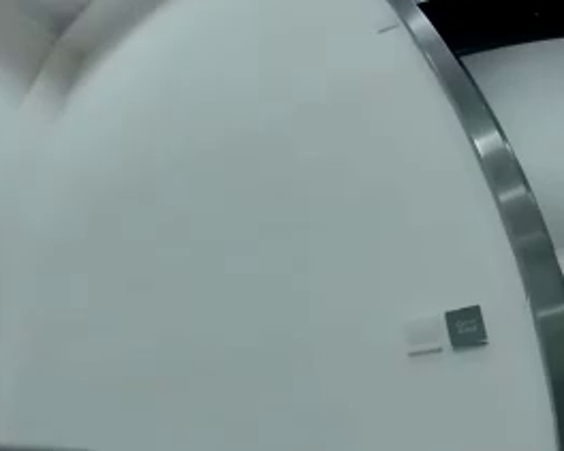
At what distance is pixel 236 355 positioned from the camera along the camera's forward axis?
2.875 ft

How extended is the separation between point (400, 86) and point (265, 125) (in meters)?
0.492

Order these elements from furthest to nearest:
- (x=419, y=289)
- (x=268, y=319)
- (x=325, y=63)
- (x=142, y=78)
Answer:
1. (x=142, y=78)
2. (x=325, y=63)
3. (x=268, y=319)
4. (x=419, y=289)

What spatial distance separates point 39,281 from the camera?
1.622 meters

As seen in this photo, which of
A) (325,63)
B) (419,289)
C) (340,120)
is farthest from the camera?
(325,63)

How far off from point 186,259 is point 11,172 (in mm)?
2417

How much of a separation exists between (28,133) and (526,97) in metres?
3.291

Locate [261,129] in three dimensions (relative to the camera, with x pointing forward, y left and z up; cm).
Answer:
(127.1, 7.5, 36.3)

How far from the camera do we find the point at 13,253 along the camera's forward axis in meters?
1.988

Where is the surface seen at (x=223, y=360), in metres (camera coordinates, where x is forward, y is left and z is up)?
(0.886, 0.179, -0.388)

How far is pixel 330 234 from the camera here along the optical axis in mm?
937

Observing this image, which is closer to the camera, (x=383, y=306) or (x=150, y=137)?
(x=383, y=306)

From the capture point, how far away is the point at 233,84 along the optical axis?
4.943ft

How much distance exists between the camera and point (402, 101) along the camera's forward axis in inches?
42.02

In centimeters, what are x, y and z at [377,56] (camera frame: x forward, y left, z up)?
(123.0, -34.4, 65.4)

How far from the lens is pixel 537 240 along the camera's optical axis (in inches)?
25.80

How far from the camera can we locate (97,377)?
109.1 centimetres

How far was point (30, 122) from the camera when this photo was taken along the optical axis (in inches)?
98.48

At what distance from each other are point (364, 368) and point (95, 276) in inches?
48.47

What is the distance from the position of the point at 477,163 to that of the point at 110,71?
268.3 centimetres

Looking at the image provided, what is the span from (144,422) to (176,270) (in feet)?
1.797

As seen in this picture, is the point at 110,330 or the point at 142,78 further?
the point at 142,78
